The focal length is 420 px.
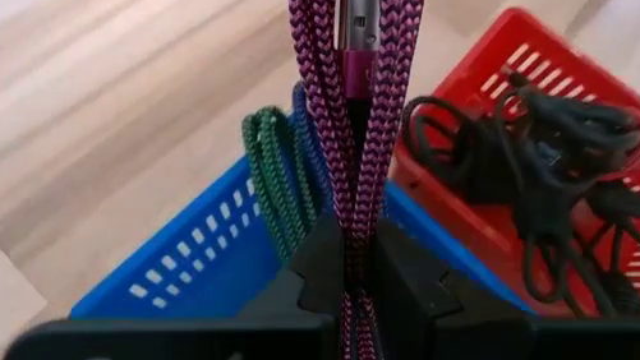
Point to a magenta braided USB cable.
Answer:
(354, 98)

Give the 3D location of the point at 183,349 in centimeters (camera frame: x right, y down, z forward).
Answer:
(-1.2, 1.5, 3.6)

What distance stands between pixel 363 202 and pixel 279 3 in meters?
0.202

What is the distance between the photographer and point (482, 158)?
17.6 cm

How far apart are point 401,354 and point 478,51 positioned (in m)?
0.157

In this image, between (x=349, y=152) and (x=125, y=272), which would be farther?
(x=125, y=272)

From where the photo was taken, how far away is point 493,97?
0.231 meters

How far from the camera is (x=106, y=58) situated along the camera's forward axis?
22.2 cm

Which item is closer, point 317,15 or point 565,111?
point 317,15

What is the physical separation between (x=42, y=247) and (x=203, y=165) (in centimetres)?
8.0

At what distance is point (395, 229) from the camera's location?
0.321ft

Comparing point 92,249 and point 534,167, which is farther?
point 92,249

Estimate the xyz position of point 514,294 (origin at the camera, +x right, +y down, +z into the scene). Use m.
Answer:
(0.073, 0.043, 0.157)

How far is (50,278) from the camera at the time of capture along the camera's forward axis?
0.184m

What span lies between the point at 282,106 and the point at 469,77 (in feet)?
0.324

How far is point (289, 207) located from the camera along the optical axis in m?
0.145

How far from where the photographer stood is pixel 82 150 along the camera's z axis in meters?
0.204

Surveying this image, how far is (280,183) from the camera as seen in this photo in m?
0.143

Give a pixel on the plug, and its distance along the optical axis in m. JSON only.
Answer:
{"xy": [362, 24], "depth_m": 0.089}
